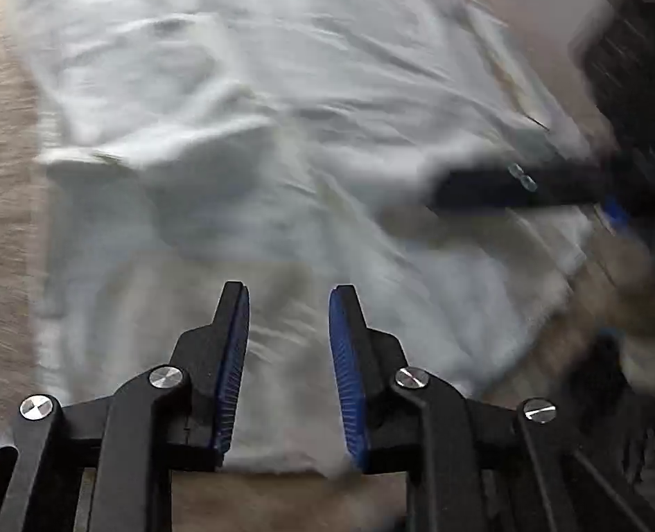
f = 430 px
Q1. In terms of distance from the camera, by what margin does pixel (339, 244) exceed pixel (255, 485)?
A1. about 0.059 metres

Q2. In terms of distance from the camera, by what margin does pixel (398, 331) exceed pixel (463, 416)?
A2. about 0.143 metres

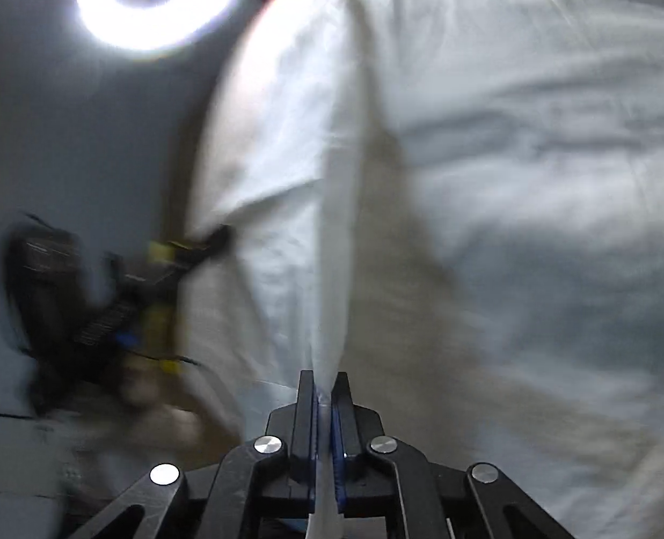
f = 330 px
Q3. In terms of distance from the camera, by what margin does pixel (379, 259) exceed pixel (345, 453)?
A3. about 0.074 metres

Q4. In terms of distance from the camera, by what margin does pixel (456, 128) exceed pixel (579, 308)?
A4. about 0.043 metres

